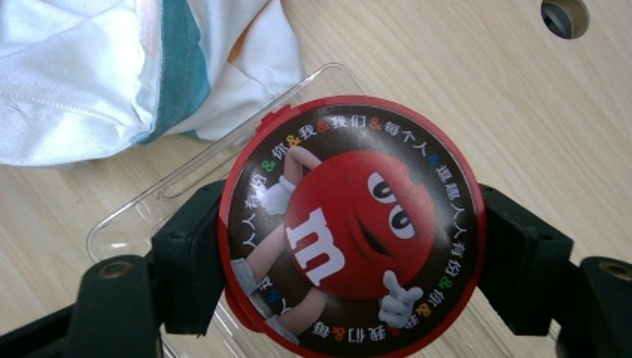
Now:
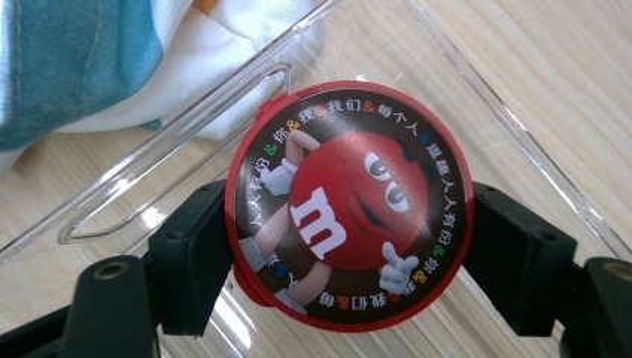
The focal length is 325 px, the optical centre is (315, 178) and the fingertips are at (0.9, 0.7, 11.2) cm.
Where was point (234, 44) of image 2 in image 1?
[250, 84]
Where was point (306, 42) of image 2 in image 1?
[303, 92]
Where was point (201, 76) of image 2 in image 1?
[228, 104]
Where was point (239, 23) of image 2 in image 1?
[252, 71]
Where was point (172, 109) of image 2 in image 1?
[205, 123]
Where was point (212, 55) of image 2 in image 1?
[235, 91]
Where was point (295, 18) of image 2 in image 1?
[289, 70]
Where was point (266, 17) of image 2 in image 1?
[270, 68]
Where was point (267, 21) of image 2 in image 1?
[271, 71]
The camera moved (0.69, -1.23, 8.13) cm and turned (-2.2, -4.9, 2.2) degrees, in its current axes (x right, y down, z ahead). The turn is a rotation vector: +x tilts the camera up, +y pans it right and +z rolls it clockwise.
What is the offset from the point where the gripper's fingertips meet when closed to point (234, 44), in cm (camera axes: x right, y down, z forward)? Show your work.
In image 1: (250, 84)
Lens distortion: small
Without the rotation = (250, 84) rotated by (2.2, 4.9, -2.2) degrees = (274, 74)
Disparity in x = 274 - 234 = 40 px
Pixels from centre = 274 - 315 = -41 px
Depth = (focal length * move right - pixels from centre * move ahead) / disparity = (325 * 0.69 - (-41) * 8.13) / 40 = (224.25 - (-333.33)) / 40 = 557.58 / 40 = 13.9 cm
Right of the camera = (x - centre x) * depth / focal length = (234 - 315) * 13.9 / 325 = -3.5 cm
Down from the camera = (y - centre y) * depth / focal length = (44 - 178) * 13.9 / 325 = -5.7 cm
Offset = (right, down, depth) - fingertips = (-3.5, -5.7, 13.9) - (0.9, 0.7, 11.2) = (-4.4, -6.4, 2.7) cm
Between the fingers? no
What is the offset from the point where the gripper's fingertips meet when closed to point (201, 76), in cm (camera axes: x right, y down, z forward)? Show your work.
In image 1: (228, 104)
Lens distortion: small
Without the rotation = (228, 104) rotated by (2.2, 4.9, -2.2) degrees = (254, 95)
Disparity in x = 254 - 201 = 53 px
Pixels from centre = 254 - 315 = -61 px
Depth = (focal length * move right - pixels from centre * move ahead) / disparity = (325 * 0.69 - (-61) * 8.13) / 53 = (224.25 - (-495.93)) / 53 = 720.18 / 53 = 13.6 cm
Right of the camera = (x - centre x) * depth / focal length = (201 - 315) * 13.6 / 325 = -4.8 cm
Down from the camera = (y - centre y) * depth / focal length = (76 - 178) * 13.6 / 325 = -4.3 cm
Offset = (right, down, depth) - fingertips = (-4.8, -4.3, 13.6) - (0.9, 0.7, 11.2) = (-5.7, -5.0, 2.4) cm
Between the fingers? no
